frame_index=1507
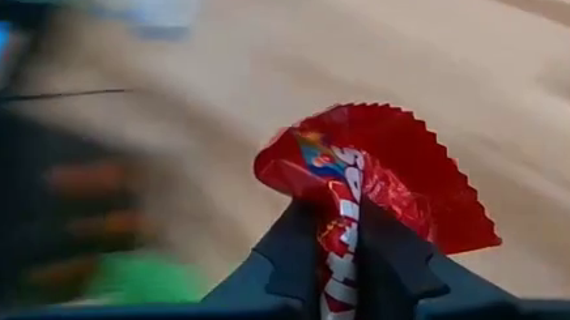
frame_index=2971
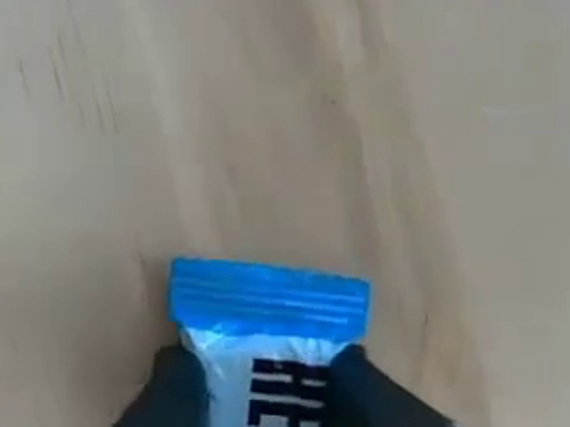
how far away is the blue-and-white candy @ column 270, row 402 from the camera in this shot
about 90 mm
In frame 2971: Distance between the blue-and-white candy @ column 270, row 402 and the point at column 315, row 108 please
about 44 mm
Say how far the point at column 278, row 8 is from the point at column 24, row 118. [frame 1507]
about 256 mm
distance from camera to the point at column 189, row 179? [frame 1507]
about 395 mm
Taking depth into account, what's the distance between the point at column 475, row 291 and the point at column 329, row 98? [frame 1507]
about 286 mm
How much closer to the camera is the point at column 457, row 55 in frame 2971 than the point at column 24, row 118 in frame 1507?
300 mm
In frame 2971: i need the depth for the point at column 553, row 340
about 101 mm
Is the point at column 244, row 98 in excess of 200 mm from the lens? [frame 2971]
no
